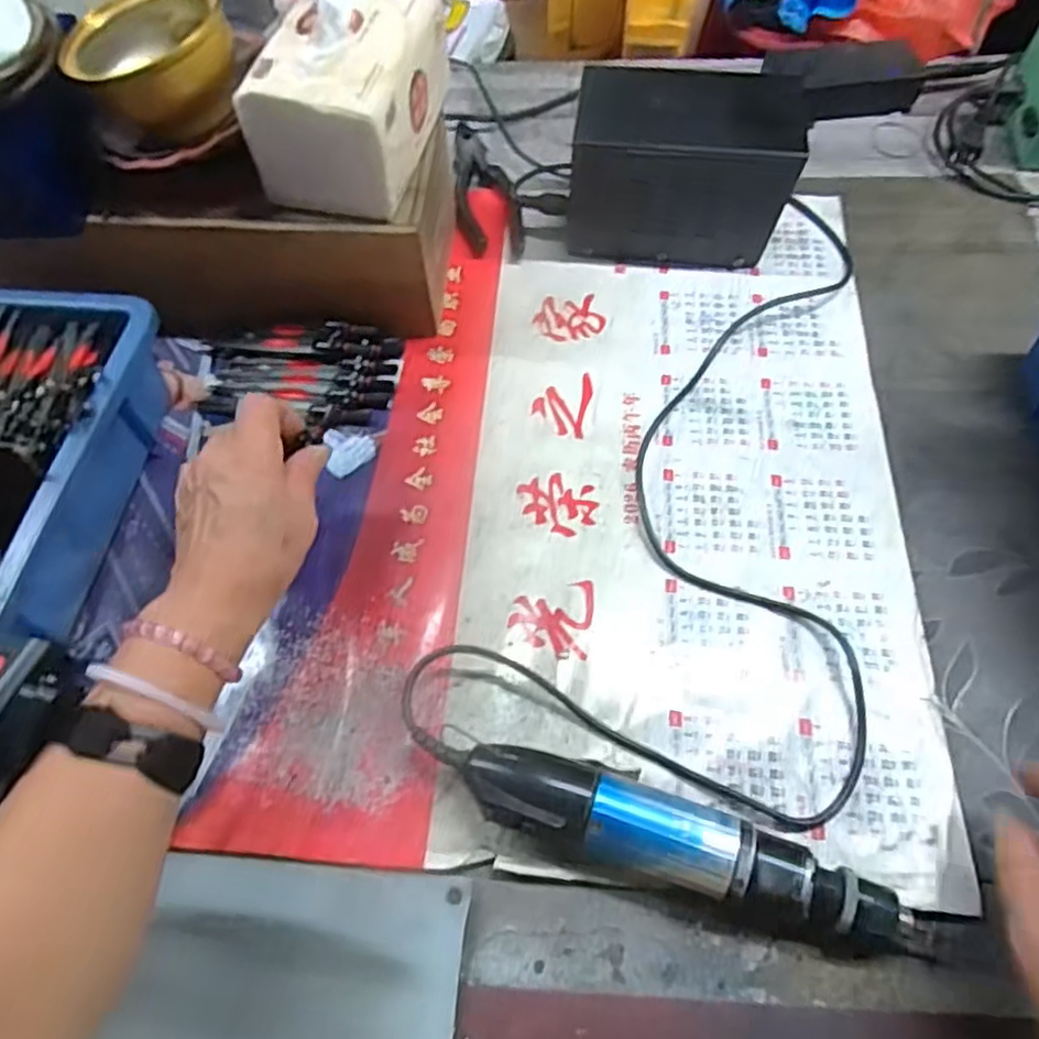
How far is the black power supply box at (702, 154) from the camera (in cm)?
55.0
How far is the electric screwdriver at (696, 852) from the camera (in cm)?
35.3
